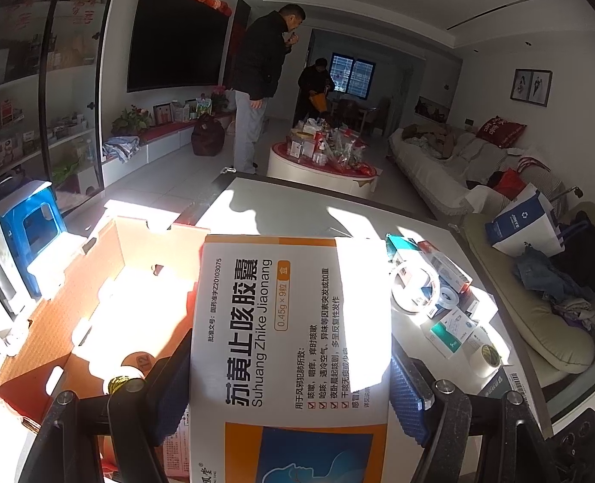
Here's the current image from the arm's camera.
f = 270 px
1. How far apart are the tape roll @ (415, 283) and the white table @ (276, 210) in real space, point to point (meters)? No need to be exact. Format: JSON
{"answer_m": 0.32}
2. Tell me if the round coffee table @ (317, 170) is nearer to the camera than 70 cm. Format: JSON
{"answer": false}
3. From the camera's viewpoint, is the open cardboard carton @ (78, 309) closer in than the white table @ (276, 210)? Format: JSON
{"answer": true}
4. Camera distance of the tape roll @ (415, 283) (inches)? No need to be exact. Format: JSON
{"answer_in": 16}
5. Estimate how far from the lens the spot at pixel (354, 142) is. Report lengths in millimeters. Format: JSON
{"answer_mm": 1502}
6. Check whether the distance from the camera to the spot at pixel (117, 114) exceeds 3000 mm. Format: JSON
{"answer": false}
